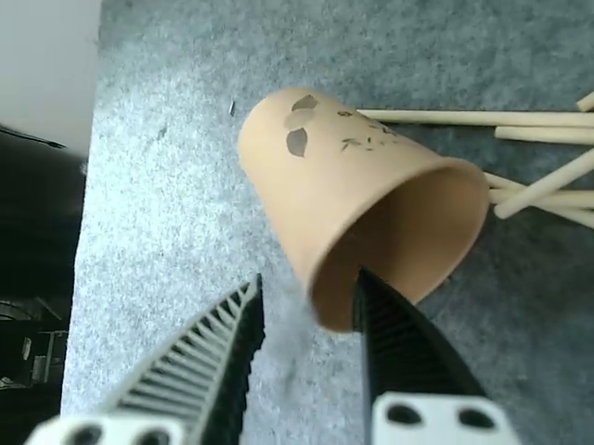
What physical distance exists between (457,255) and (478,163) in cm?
4.2

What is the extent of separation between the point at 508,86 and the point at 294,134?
9.2 cm

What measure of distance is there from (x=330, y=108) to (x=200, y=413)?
121 mm

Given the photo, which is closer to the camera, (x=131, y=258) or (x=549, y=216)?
(x=549, y=216)

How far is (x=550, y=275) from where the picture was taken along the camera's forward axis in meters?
0.155

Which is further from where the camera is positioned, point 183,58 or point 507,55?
point 183,58

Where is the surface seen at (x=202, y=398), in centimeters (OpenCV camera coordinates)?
(-1.7, 3.5, 8.4)

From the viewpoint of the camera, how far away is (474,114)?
0.175m

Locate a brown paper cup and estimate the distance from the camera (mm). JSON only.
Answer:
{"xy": [353, 198], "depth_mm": 120}

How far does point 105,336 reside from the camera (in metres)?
0.301

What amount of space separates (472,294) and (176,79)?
0.771 ft

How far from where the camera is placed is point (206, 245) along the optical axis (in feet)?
0.842

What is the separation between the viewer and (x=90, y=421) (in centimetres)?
7.6

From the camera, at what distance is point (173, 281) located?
0.882 feet

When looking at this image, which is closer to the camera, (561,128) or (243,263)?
(561,128)

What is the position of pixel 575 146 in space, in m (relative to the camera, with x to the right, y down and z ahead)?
(0.107, -0.028, 0.159)

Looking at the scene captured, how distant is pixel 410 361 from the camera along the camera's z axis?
9.2 centimetres

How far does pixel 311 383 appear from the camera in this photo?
0.196 m
